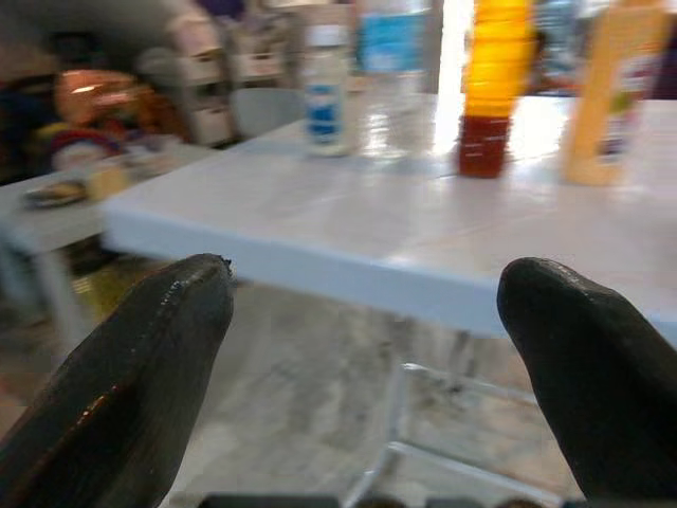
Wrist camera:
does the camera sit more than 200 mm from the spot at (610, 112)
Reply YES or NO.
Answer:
YES
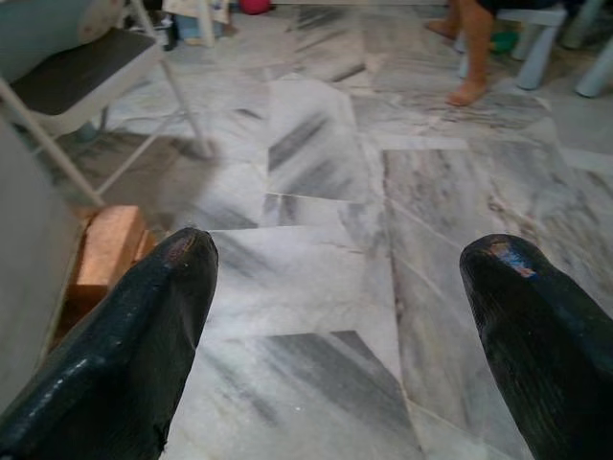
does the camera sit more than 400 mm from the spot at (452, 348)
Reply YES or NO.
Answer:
YES
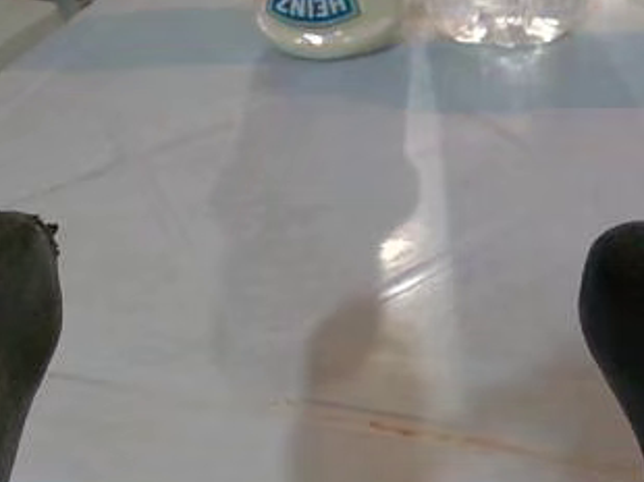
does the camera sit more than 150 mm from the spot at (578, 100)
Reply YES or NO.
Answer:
YES
